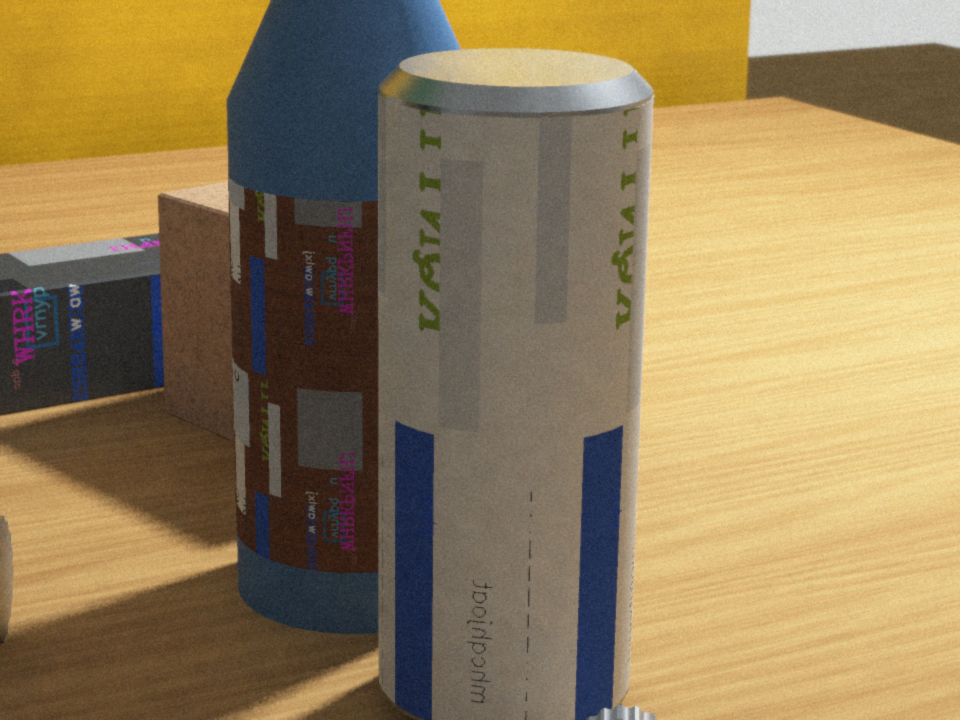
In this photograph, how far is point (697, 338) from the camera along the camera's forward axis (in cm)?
67.6

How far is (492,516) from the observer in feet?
1.261

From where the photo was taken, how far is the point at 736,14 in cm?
115.3

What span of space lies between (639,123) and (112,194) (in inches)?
20.83

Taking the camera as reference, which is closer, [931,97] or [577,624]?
[577,624]

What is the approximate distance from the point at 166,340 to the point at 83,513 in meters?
0.082

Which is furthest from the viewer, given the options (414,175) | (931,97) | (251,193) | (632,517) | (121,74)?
(931,97)

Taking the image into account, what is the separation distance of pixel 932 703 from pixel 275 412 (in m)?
0.155

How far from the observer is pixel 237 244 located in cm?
44.1

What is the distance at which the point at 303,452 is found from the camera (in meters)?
0.441

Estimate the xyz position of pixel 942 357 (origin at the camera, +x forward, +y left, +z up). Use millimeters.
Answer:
(659, -152, 1)

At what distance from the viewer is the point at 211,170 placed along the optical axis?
91.7cm

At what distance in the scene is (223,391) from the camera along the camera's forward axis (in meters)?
0.569

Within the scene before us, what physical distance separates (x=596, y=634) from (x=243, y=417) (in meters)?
0.102

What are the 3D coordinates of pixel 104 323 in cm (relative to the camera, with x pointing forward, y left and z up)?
(60.1, 11.3, 1.1)

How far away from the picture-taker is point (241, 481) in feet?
1.505

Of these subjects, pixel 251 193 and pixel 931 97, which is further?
pixel 931 97

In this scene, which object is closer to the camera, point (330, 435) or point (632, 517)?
point (632, 517)

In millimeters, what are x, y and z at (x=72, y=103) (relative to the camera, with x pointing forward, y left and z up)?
(979, 200, 126)

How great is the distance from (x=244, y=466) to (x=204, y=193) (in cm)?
14.1

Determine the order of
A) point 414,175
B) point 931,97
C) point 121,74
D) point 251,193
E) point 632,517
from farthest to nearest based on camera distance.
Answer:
point 931,97 → point 121,74 → point 251,193 → point 632,517 → point 414,175

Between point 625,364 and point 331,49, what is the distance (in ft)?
0.310

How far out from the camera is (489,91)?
363 millimetres
